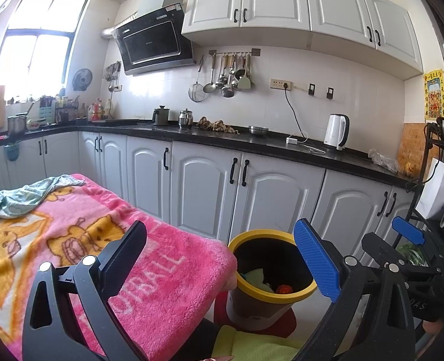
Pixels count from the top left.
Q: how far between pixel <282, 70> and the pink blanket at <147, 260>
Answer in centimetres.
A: ~140.9 cm
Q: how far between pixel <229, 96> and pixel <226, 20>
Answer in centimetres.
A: ~61.5 cm
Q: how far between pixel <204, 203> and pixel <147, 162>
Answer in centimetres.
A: ~45.3 cm
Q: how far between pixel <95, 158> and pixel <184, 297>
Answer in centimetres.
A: ~154.7 cm
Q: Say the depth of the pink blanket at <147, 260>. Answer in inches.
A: ~12.5 in
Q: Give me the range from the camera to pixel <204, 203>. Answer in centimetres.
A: ~99.3 cm
